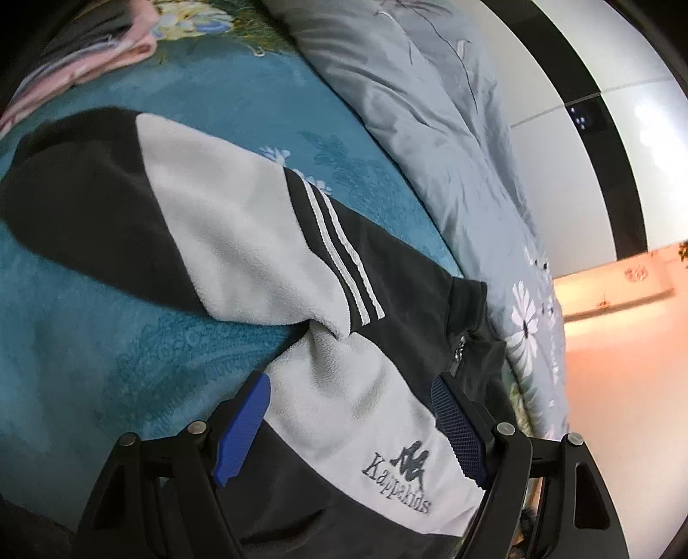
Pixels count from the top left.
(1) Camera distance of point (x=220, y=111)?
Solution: Somewhere near 7.9 inches.
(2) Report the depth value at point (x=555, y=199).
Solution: I'd estimate 44.6 inches.
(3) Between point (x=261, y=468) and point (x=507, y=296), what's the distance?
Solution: It's about 19.8 inches.
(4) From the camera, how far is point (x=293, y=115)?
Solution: Its depth is about 10.4 inches.
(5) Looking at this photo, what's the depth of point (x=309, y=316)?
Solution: That's 7.5 inches.
